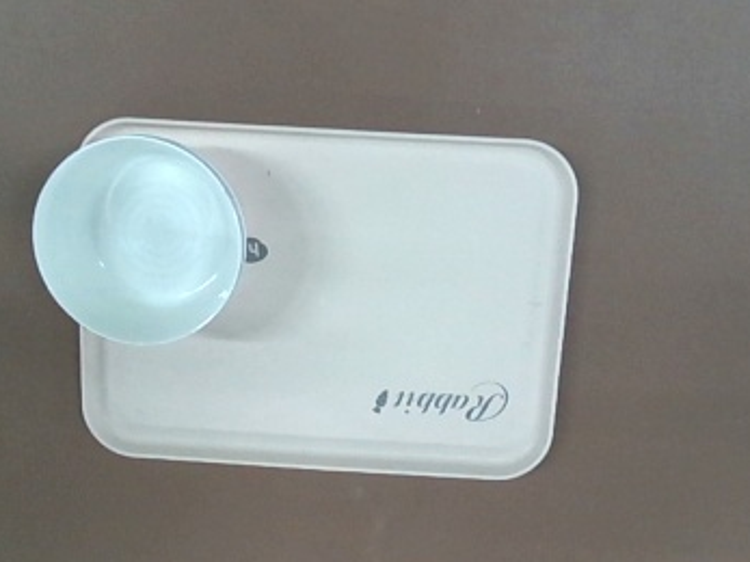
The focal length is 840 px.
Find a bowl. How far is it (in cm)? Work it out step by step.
Position in the image: (143, 236)
Endpoints: (50, 175), (223, 304)
Span in the image = √((223 − 50)² + (304 − 175)²) = 216 px
Actual span ≈ 11.9 cm
Distance = focal length × actual span / span in the image = 840 × 11.9 / 216 = 46.3 cm
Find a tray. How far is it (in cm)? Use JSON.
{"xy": [390, 314], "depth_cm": 53.4}
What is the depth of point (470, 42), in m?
0.50
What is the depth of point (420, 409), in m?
0.55
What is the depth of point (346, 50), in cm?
49.9
